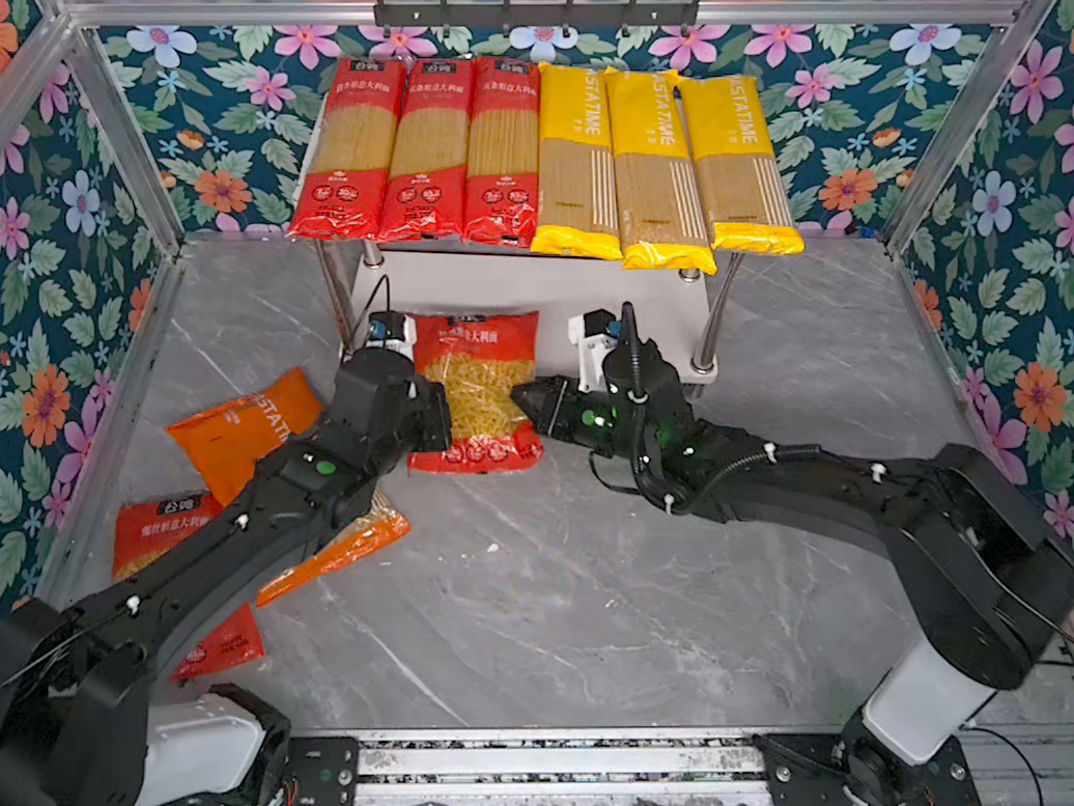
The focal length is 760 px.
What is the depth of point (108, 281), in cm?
111.4
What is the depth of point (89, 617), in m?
0.45
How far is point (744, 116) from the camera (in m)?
0.82
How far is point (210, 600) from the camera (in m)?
0.51
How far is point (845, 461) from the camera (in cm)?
56.5
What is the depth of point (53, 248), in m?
0.97
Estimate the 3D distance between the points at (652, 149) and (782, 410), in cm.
46.8
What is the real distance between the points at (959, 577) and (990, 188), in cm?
77.9
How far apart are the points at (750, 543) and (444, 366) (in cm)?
42.5
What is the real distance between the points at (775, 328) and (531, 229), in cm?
55.2
